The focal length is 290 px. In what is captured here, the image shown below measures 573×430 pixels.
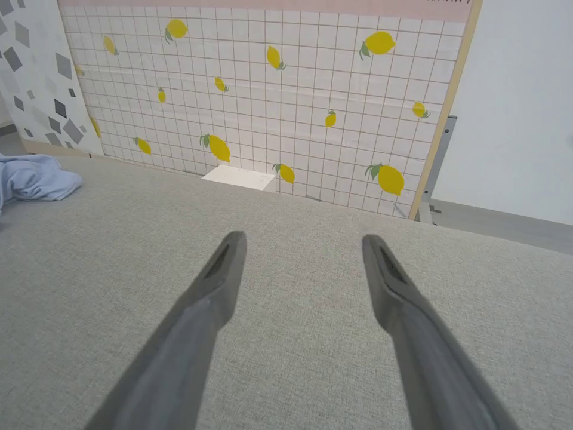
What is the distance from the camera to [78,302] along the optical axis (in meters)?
0.27

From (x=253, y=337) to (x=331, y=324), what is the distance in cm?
6.8

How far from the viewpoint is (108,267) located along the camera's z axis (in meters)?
0.30

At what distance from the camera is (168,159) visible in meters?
1.15

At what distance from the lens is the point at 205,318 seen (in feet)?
0.26

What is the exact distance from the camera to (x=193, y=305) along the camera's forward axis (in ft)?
0.26

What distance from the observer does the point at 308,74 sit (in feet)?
2.67

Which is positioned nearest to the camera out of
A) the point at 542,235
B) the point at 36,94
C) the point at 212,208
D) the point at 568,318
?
the point at 568,318

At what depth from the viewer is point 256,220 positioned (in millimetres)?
393

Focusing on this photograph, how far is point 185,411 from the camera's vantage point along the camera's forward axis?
0.06 m

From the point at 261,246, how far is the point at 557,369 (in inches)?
11.40

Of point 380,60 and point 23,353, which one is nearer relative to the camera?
point 23,353

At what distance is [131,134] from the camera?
1.15m

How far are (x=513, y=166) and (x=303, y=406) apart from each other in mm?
1051

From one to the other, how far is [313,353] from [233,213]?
0.22 m

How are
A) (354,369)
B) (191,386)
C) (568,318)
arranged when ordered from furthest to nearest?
1. (568,318)
2. (354,369)
3. (191,386)

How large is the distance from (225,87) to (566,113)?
3.299ft

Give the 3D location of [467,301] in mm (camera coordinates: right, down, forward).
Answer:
(180, 86, 285)

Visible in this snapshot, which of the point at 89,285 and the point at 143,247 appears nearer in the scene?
the point at 89,285

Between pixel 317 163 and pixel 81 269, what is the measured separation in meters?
0.74

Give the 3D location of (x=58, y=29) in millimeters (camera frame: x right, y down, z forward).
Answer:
(-798, -649, 1001)

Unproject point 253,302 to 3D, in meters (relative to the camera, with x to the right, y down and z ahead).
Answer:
(-0.029, 0.081, 0.273)

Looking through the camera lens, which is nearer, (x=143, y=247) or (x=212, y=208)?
(x=143, y=247)
